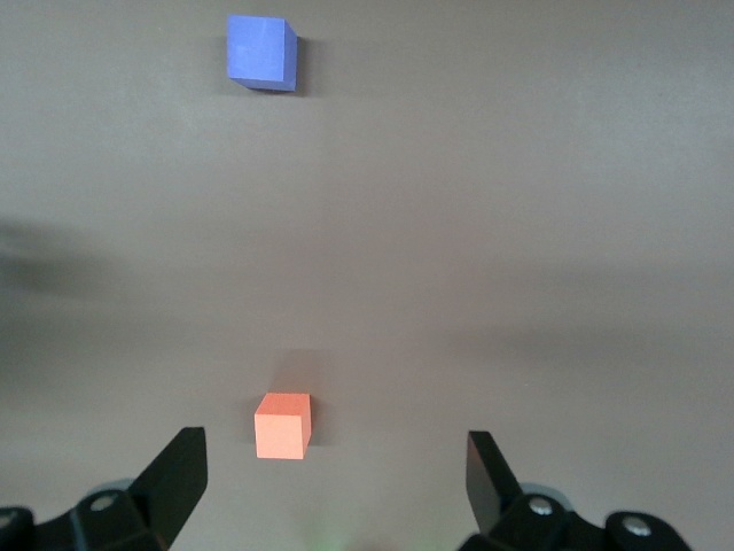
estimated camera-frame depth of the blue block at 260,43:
44.9 centimeters
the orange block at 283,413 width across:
7.1 centimeters
